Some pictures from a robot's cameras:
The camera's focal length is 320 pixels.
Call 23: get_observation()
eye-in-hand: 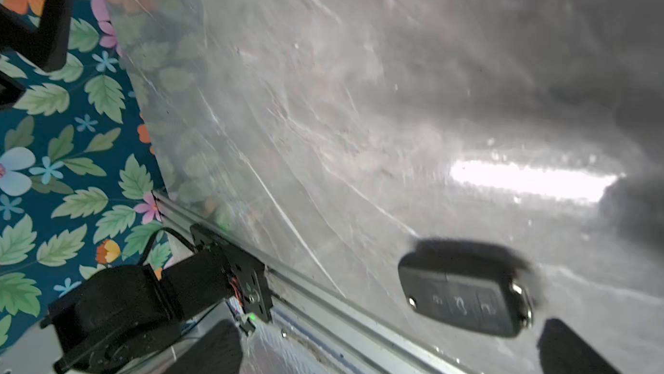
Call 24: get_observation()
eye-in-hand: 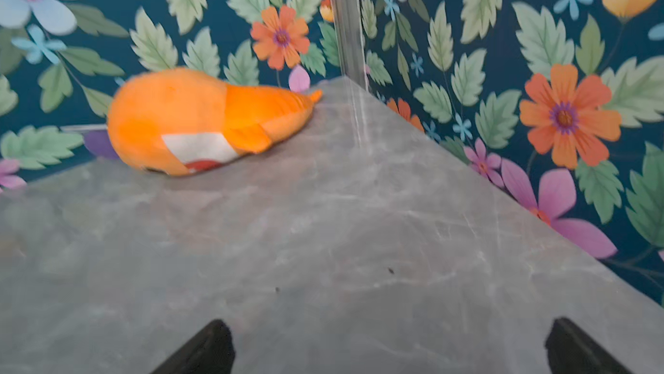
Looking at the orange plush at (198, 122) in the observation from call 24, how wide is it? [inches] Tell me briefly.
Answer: Probably around 3.6 inches.
